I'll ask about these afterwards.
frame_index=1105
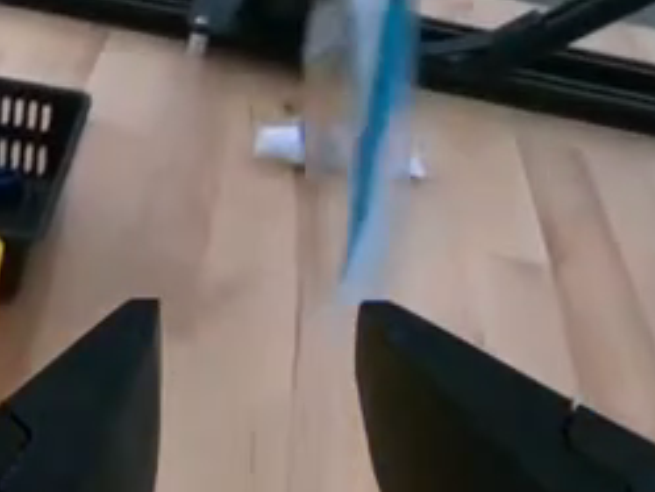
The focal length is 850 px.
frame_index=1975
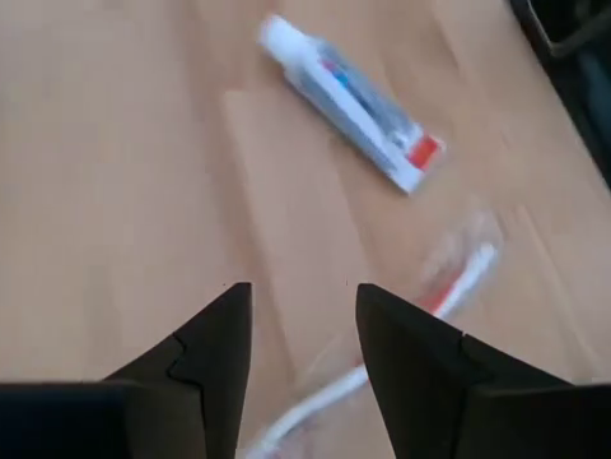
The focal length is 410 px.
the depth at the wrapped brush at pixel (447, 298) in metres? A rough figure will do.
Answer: 0.19m.
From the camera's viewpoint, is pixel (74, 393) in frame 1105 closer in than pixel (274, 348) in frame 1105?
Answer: Yes.
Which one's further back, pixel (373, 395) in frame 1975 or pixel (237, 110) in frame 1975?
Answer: Pixel (237, 110) in frame 1975.
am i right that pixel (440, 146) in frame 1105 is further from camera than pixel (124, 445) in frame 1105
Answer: Yes.
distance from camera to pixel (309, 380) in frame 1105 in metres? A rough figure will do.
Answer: 0.38m.
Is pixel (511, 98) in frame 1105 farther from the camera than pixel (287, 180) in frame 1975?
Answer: Yes.
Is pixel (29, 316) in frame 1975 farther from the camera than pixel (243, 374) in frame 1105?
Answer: No.
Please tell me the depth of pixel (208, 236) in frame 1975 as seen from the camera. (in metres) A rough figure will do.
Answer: 0.17m.
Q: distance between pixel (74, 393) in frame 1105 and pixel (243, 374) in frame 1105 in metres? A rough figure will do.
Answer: 0.30m.
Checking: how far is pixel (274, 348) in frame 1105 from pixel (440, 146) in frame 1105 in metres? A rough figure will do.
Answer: 0.22m.
